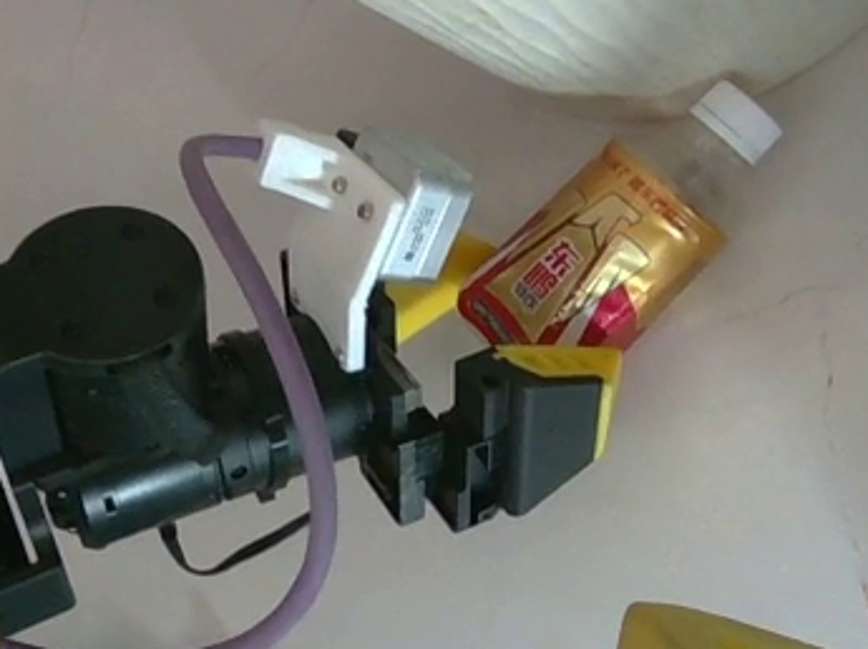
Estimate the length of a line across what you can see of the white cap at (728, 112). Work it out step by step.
True size ~ 3.1 cm
Edge pixels: (706, 93), (769, 147)
Apparent size = sqrt((769 - 706)**2 + (147 - 93)**2) = 83 px
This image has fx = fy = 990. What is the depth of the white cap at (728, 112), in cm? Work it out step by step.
Distance from the camera = focal length * true size / apparent size = 990 * 3.1 / 83 = 37.0 cm
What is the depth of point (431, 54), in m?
0.50
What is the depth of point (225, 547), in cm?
52.6
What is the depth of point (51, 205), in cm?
68.1
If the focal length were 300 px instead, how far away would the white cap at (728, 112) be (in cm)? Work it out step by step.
Distance from the camera = focal length * true size / apparent size = 300 * 3.1 / 83 = 11.2 cm
